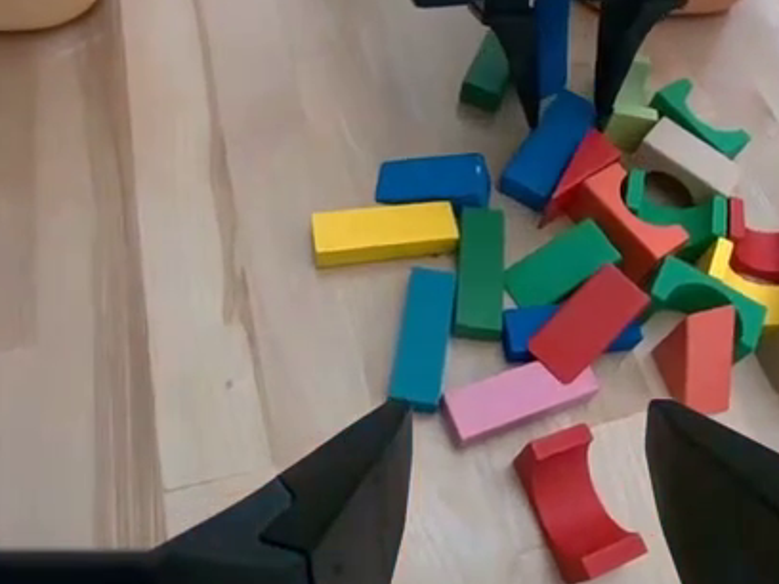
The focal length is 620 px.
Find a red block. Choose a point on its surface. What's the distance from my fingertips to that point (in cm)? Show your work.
Where the fingertips would meet: at (531, 421), depth ~ 10.9 cm
Red block: at (606, 304), depth ~ 30.6 cm
Ahead = object depth - fingertip depth = 30.6 - 10.9 = 19.7 cm
Right of the fingertips ~ 5.6 cm
Down from the fingertips ~ -2.4 cm
Distance = sqrt(ahead**2 + right**2 + down**2) = sqrt(19.7**2 + 5.6**2 + (-2.4)**2) = 20.6 cm
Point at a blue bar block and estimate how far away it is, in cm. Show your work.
Position in the image: (419, 363)
Edges: (399, 336), (448, 343)
Span in the image = sqrt((448 - 399)**2 + (343 - 336)**2) = 49 px
Physical span ~ 2.4 cm
Depth = focal length * physical span / span in the image = 620 * 2.4 / 49 = 30.4 cm
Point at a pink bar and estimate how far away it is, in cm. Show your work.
Position in the image: (520, 396)
Edges: (449, 420), (589, 369)
Span in the image = sqrt((589 - 449)**2 + (420 - 369)**2) = 149 px
Physical span ~ 7.4 cm
Depth = focal length * physical span / span in the image = 620 * 7.4 / 149 = 30.8 cm
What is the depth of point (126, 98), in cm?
35.1
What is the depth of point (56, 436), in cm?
26.2
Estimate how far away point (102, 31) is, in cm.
37.0
